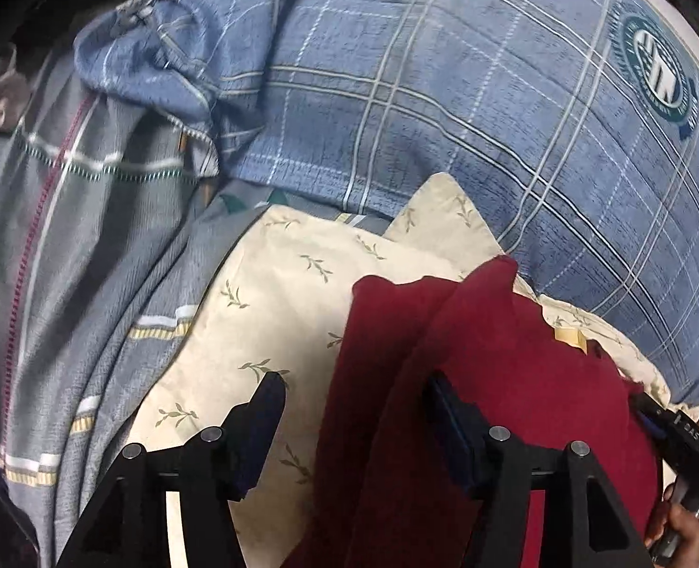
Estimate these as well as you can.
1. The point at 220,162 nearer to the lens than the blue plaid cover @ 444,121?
No.
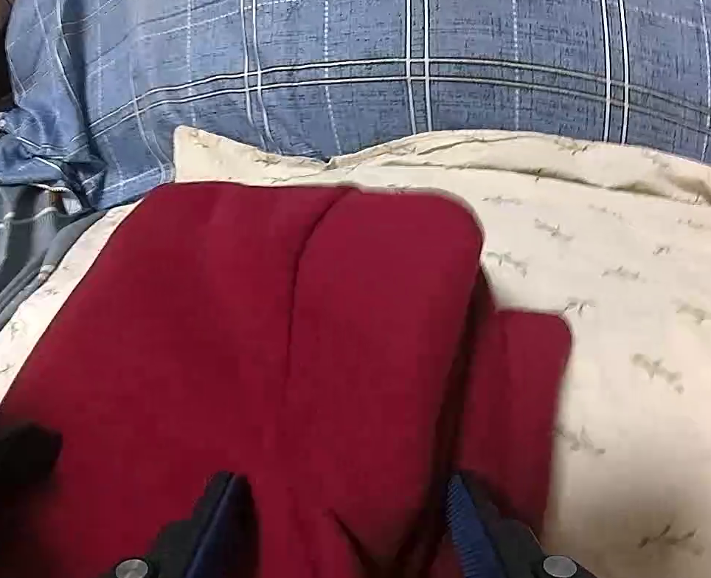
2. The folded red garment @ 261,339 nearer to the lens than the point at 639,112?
Yes.
